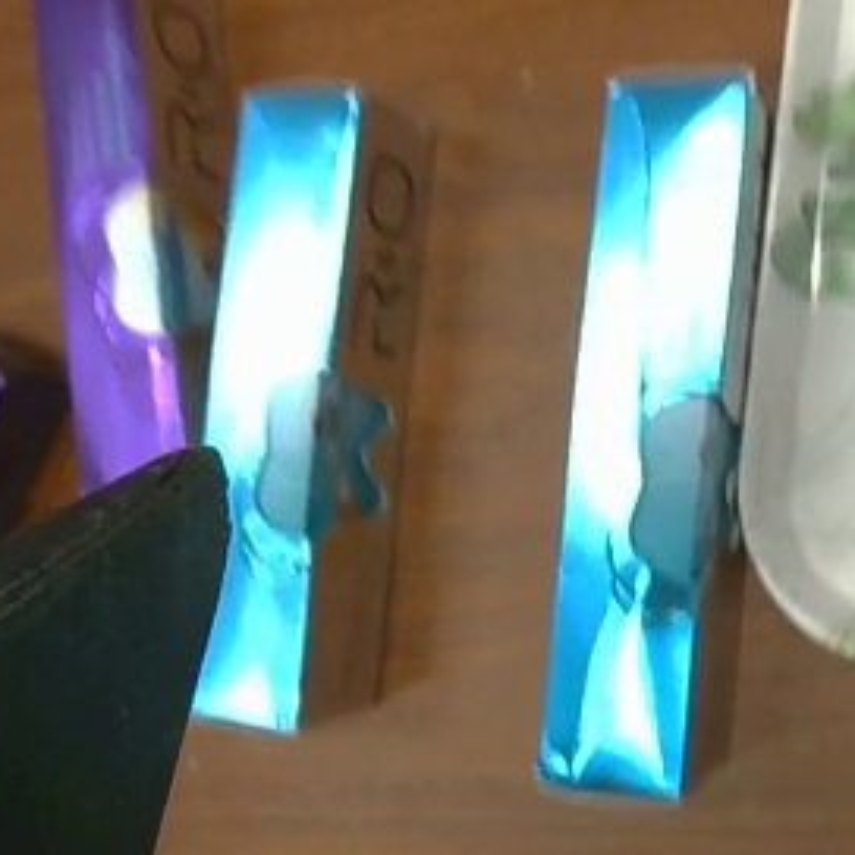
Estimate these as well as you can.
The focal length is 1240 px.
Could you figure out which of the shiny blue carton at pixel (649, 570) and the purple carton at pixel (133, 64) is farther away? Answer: purple carton
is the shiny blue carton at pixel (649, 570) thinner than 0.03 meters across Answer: Nope
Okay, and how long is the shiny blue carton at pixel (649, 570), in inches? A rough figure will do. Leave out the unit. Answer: 7
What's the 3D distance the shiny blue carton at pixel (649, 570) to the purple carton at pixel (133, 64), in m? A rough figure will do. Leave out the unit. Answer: 0.23
